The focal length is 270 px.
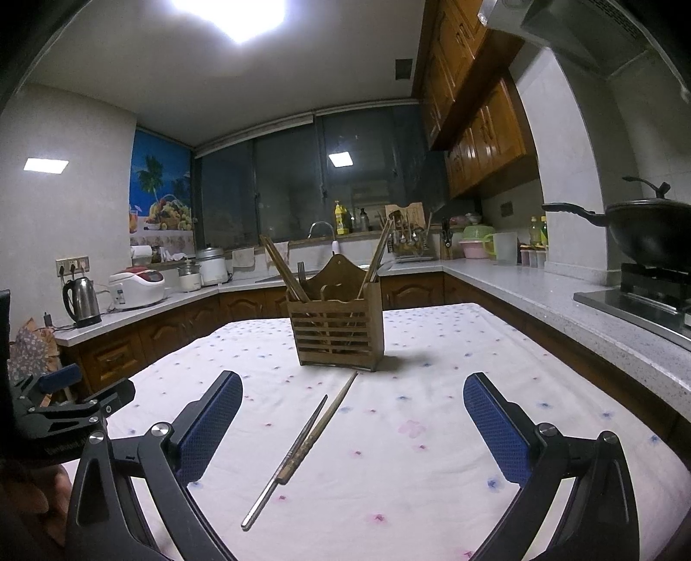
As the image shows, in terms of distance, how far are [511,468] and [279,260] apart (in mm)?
423

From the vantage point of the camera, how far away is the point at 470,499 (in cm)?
14.4

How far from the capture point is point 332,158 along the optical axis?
2.08 metres

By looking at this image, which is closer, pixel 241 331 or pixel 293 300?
pixel 293 300

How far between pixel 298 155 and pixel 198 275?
134.6cm

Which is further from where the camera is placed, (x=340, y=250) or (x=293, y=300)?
(x=340, y=250)

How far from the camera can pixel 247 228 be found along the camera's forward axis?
2260 millimetres

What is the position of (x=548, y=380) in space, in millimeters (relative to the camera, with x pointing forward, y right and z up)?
(263, 256, -110)

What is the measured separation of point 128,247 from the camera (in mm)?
1331

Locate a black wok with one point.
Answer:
(648, 233)

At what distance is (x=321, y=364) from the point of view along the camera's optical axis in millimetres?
445

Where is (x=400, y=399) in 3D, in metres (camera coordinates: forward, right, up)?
(0.312, 0.062, -0.130)

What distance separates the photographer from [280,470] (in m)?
0.20

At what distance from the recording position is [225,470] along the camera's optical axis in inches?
7.75

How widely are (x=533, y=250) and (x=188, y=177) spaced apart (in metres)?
2.87

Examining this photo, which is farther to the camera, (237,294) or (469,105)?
(237,294)

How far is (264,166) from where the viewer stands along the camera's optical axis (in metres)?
2.17

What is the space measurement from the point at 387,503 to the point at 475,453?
0.308 feet
